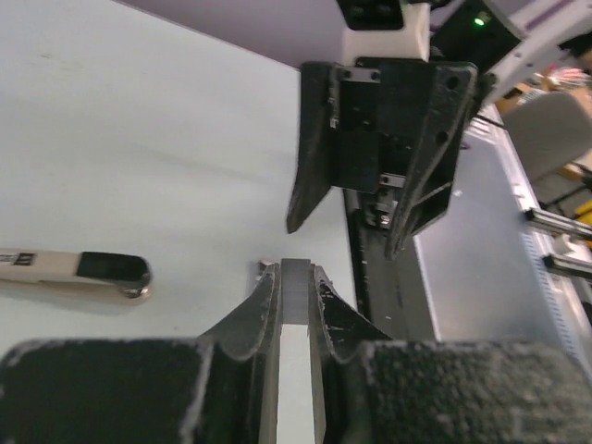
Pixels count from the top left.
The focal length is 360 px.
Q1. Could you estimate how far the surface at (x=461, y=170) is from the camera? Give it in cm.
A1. 83.6 centimeters

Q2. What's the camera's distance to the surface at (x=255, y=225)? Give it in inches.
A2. 20.2 inches

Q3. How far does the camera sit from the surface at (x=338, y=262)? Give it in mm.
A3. 550 millimeters

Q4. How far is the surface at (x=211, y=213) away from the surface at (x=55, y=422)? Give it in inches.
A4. 18.6 inches

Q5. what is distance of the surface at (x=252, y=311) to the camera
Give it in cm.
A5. 9.7 centimeters

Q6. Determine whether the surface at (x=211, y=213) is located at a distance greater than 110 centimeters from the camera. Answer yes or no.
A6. no

